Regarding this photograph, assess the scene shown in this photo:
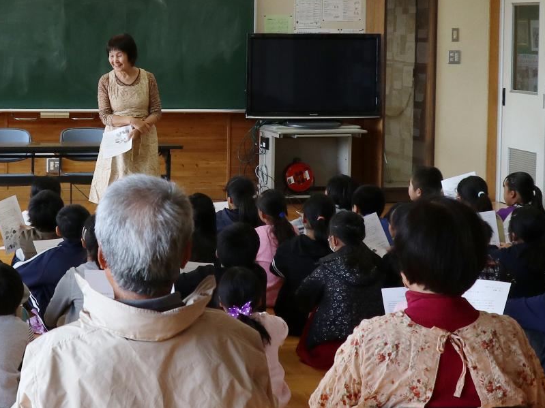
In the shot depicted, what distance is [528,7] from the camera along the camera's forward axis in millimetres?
10403

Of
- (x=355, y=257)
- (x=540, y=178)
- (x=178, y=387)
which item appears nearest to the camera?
(x=178, y=387)

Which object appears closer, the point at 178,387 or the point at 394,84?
the point at 178,387

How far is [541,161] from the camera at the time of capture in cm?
1017

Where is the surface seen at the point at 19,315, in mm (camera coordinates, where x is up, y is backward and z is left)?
(-419, -4633, 946)

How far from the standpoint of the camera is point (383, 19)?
420 inches

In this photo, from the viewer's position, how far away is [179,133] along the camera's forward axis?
10.7 metres

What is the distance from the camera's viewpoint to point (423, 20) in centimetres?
1080

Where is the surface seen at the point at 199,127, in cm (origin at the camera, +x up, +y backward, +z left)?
(66, -1077, 63)

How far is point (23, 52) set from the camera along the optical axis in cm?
1018

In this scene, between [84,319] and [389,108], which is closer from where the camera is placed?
[84,319]

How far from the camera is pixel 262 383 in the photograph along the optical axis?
2330 mm

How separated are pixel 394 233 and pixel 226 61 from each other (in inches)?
321

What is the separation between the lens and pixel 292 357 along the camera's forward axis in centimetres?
561

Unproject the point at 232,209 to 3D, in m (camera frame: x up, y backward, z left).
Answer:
(-0.03, -6.20, 0.20)

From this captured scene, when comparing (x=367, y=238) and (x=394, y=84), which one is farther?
(x=394, y=84)

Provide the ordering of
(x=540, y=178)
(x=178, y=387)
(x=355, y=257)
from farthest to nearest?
(x=540, y=178), (x=355, y=257), (x=178, y=387)

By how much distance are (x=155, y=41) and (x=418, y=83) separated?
231 centimetres

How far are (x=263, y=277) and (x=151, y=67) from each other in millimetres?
6218

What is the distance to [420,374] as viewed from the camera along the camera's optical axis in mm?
2503

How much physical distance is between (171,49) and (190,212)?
8.32m

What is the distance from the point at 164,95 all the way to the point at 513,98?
2941 mm

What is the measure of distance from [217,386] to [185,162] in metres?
8.58
